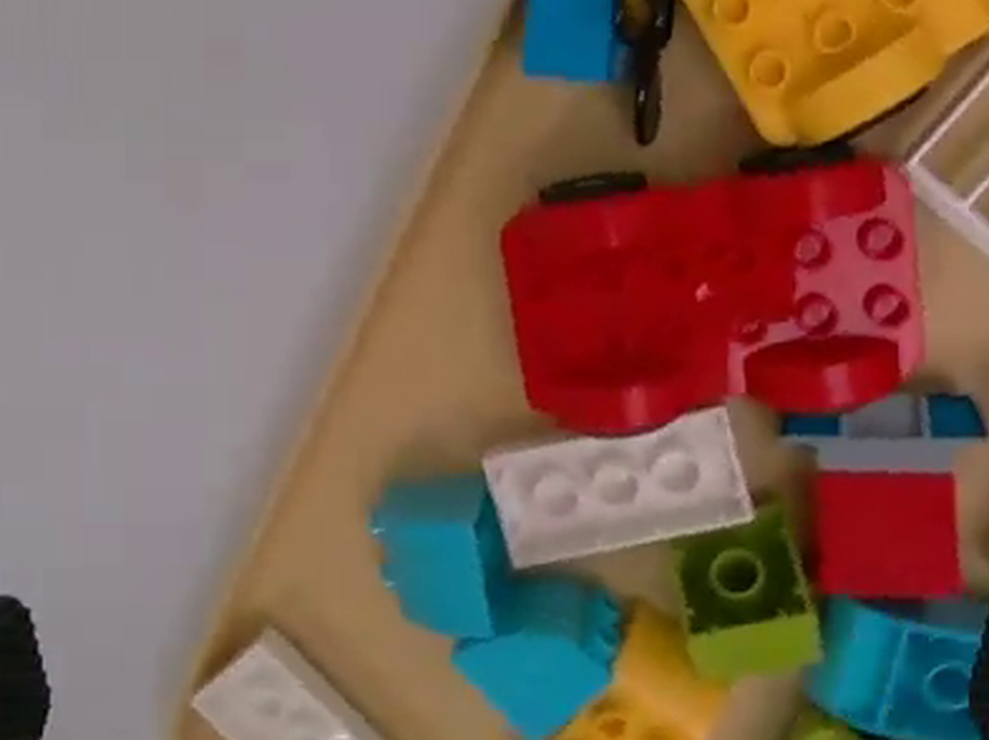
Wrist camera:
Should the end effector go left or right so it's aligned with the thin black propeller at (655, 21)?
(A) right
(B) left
(A) right
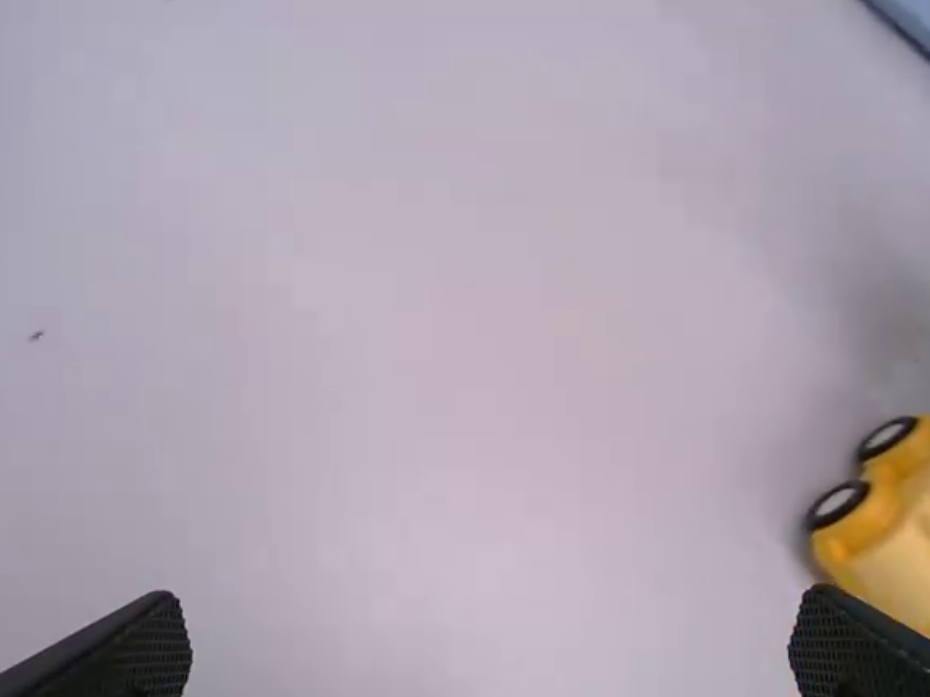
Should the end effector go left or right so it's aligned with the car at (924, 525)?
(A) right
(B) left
(A) right
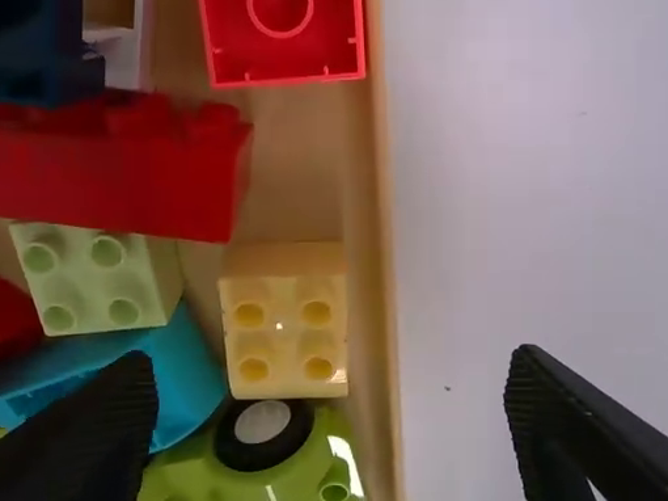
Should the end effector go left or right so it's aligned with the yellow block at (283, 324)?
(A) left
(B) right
(A) left
